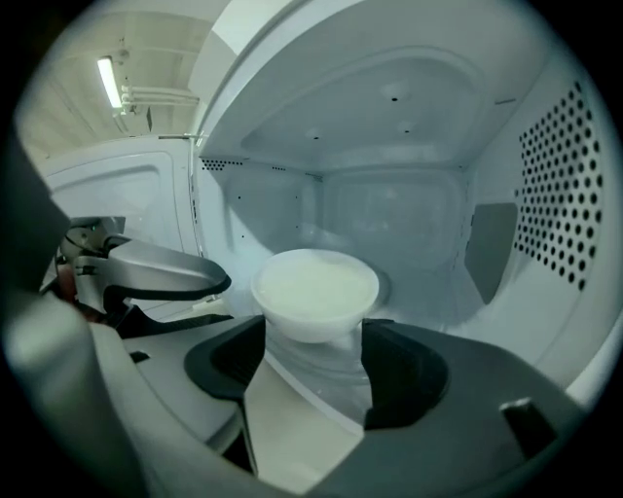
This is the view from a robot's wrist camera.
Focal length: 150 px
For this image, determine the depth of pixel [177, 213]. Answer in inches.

I'd estimate 5.7 inches.

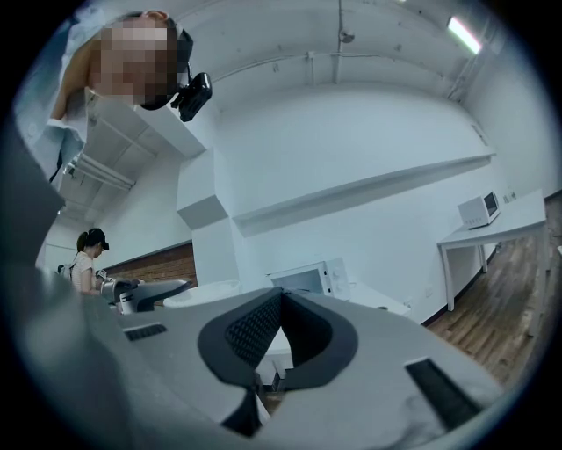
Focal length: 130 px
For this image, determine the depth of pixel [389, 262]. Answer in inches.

I'd estimate 34.4 inches.

